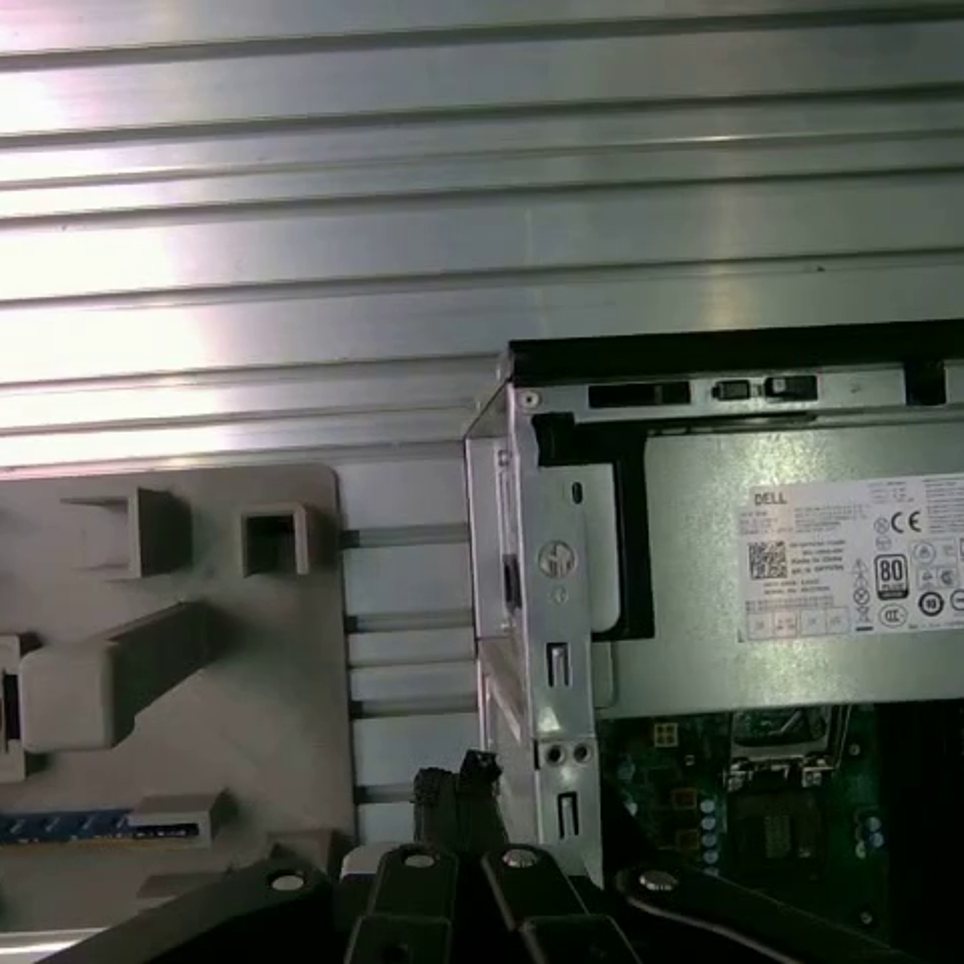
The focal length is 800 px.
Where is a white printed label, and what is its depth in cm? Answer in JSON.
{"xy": [914, 553], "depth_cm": 21.7}
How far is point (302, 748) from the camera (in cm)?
36.7
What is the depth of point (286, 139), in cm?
38.2
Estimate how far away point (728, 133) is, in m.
0.381
